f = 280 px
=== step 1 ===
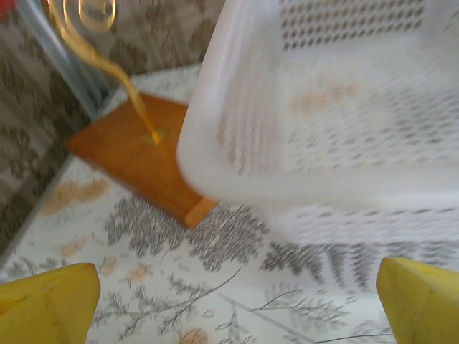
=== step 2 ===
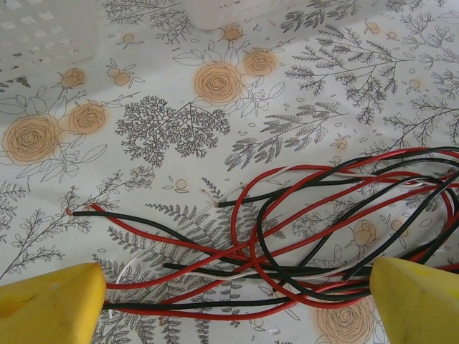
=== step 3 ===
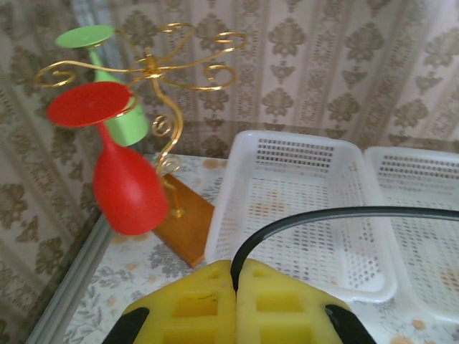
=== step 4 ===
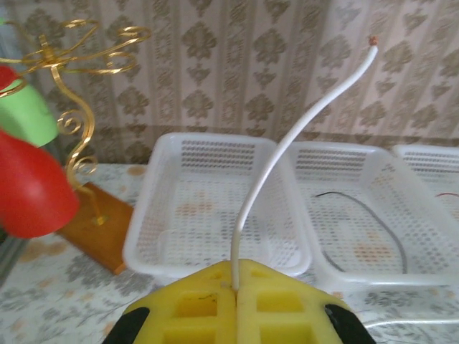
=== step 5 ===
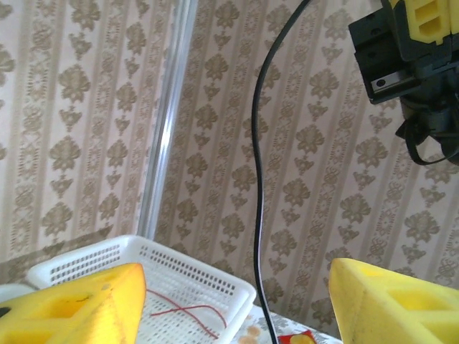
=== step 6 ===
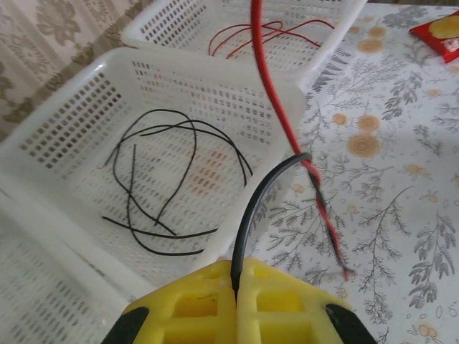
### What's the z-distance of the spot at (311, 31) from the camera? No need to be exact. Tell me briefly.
Roughly 51 centimetres from the viewpoint.

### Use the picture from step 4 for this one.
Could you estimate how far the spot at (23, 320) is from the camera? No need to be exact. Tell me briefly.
39 centimetres from the camera.

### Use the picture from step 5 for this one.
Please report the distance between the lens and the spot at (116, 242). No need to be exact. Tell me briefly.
Close to 64 centimetres.

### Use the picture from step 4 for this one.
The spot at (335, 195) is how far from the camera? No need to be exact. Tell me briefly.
About 66 centimetres.

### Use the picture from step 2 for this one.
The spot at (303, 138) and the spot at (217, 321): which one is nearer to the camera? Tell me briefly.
Closer: the spot at (217, 321)

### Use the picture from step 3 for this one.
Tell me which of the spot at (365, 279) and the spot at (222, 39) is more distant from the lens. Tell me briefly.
Looks like the spot at (222, 39).

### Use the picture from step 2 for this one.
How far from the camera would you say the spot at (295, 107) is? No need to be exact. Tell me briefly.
About 23 centimetres from the camera.

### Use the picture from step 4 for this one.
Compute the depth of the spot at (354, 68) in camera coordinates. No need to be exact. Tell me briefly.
60 centimetres from the camera.

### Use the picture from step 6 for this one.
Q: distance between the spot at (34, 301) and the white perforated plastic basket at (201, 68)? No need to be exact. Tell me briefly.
Estimated: 36 centimetres.

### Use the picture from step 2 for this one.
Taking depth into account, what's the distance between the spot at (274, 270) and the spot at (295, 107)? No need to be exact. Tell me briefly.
Around 13 centimetres.

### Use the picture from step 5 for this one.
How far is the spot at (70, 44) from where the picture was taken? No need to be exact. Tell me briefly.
About 49 centimetres.

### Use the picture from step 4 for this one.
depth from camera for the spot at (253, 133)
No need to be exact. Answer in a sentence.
The camera is 68 centimetres from the spot at (253, 133).

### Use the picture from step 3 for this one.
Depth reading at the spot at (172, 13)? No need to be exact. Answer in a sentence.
The depth is 51 centimetres.

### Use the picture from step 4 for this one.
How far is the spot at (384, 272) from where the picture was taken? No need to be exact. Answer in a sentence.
The camera is 51 centimetres from the spot at (384, 272).

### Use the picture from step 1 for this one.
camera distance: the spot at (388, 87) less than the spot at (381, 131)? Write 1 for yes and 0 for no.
0

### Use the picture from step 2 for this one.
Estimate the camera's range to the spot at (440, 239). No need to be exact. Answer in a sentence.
It's 19 centimetres away.

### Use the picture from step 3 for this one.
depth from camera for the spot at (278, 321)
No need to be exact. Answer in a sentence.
It's 6 centimetres away.

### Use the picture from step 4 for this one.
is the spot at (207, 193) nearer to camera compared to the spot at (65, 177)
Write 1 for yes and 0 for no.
0

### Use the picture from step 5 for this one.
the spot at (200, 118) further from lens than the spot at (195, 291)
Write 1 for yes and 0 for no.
1

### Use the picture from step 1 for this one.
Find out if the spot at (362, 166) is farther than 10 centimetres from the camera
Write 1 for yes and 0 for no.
1

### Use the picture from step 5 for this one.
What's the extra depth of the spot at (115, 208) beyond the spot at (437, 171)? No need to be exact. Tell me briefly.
12 centimetres farther.

